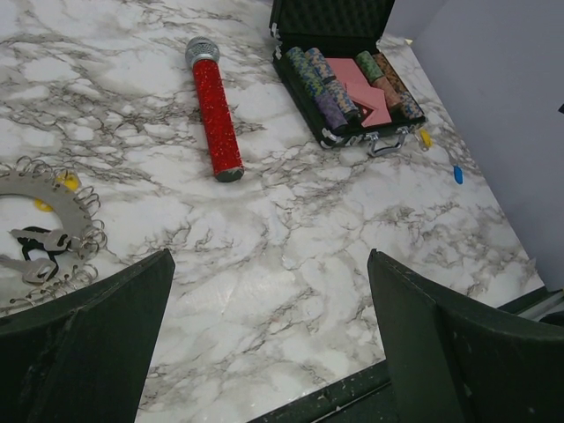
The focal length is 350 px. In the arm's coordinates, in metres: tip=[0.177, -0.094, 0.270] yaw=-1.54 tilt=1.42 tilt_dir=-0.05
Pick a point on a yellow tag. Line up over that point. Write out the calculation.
Yellow tag: pixel (69, 180)
Where the gripper would land: (164, 348)
Offset right in the picture ~ -0.130 m
Offset up in the picture ~ 0.165 m
Picture right, in the arm's axes = (cos(yaw), sin(yaw)) = (cos(-1.54), sin(-1.54)) = (0.031, -1.000)
Picture up, in the arm's axes = (-sin(yaw), cos(yaw)) = (1.000, 0.031)
Move = offset right * picture right + offset up * picture up = -0.130 * (0.031, -1.000) + 0.165 * (1.000, 0.031) = (0.161, 0.135) m
New position = tip + move = (0.177, -0.094) + (0.161, 0.135) = (0.338, 0.041) m
Distance to move = sqrt(0.161**2 + 0.135**2) = 0.210 m
Lined up before moving (within 0.02 m)? 0.210 >= 0.02, so no
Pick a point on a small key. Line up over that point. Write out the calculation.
Small key: pixel (38, 270)
Where the gripper would land: (164, 348)
Offset right in the picture ~ -0.127 m
Offset up in the picture ~ 0.060 m
Picture right, in the arm's axes = (cos(yaw), sin(yaw)) = (cos(-1.54), sin(-1.54)) = (0.031, -1.000)
Picture up, in the arm's axes = (-sin(yaw), cos(yaw)) = (1.000, 0.031)
Move = offset right * picture right + offset up * picture up = -0.127 * (0.031, -1.000) + 0.060 * (1.000, 0.031) = (0.056, 0.129) m
New position = tip + move = (0.177, -0.094) + (0.056, 0.129) = (0.233, 0.035) m
Distance to move = sqrt(0.056**2 + 0.129**2) = 0.141 m
Lined up before moving (within 0.02 m)? 0.141 >= 0.02, so no
